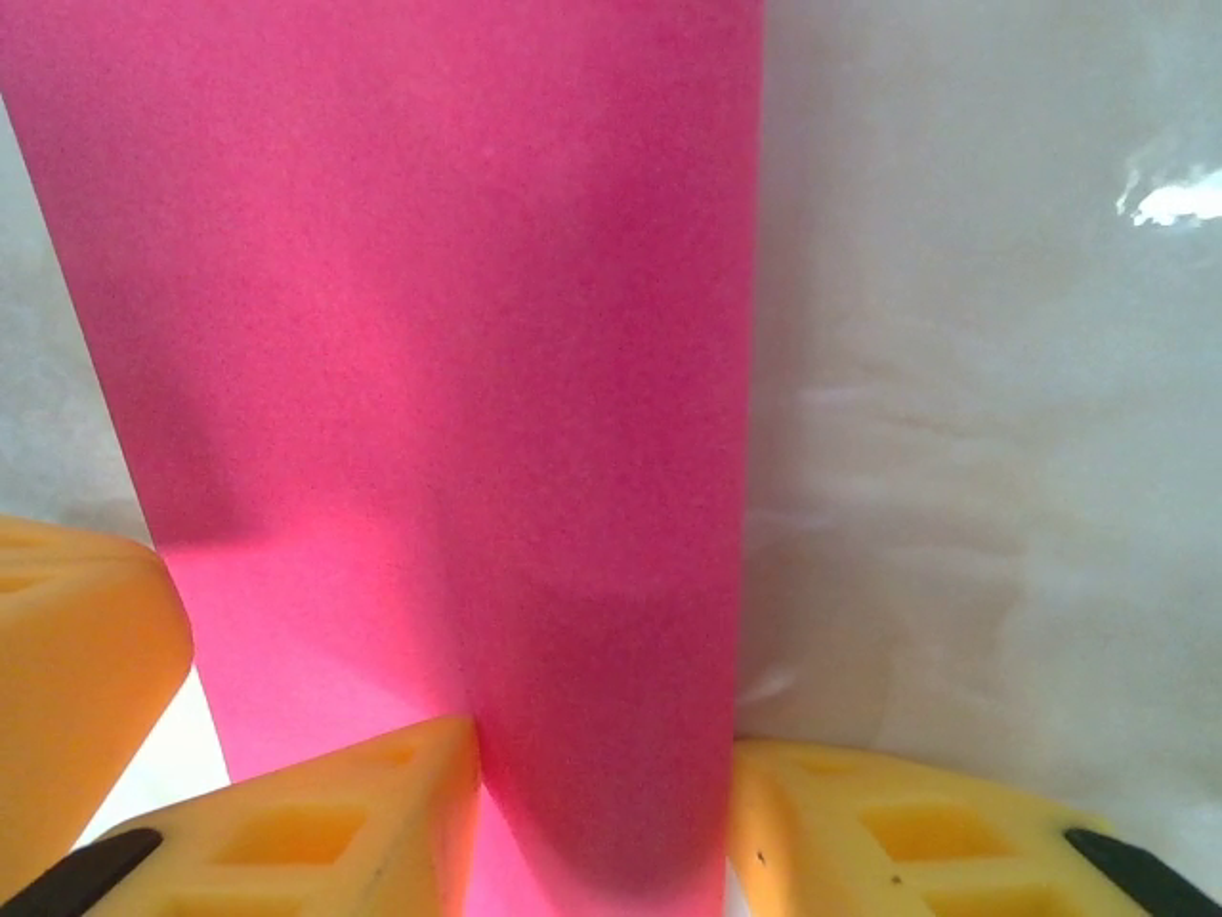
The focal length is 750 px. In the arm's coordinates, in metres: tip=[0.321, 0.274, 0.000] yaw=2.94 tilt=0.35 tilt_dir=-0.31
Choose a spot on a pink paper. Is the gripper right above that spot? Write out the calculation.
Pink paper: at (405, 258)
Spot straight below the gripper: (616, 750)
Error right in the image ≈ -0.016 m
Error up in the image ≈ 0.060 m
Image right, in the arm's axes = (cos(yaw), sin(yaw)) = (cos(2.94), sin(2.94)) = (-0.980, 0.200)
Image up, in the arm's axes = (-sin(yaw), cos(yaw)) = (-0.200, -0.980)
Move = error right * image right + error up * image up = -0.016 * (-0.980, 0.200) + 0.060 * (-0.200, -0.980) = (0.004, -0.062) m
New position = tip + move = (0.321, 0.274) + (0.004, -0.062) = (0.325, 0.212) m
Length of the move = sqrt(0.004^2 + (-0.062)^2) = 0.062 m
Lined up (within 0.02 m)? 0.062 >= 0.02, so no
